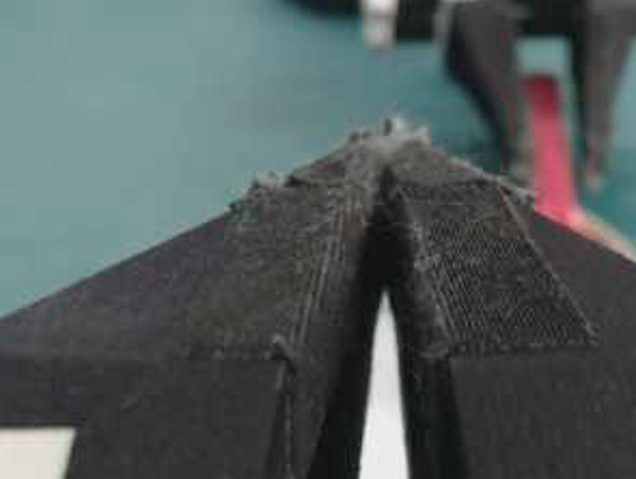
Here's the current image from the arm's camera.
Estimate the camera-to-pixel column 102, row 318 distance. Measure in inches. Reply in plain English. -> Pixel column 102, row 318 has a depth from the camera of 2.7 inches.
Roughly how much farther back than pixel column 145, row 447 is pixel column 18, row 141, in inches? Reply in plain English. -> The depth of pixel column 18, row 141 exceeds that of pixel column 145, row 447 by 21.9 inches.
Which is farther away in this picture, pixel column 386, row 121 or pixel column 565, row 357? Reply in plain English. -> Comparing pixel column 565, row 357 and pixel column 386, row 121, the more distant object is pixel column 386, row 121.
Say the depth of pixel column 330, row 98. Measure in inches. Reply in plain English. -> From the viewpoint of this photo, pixel column 330, row 98 is 25.3 inches away.
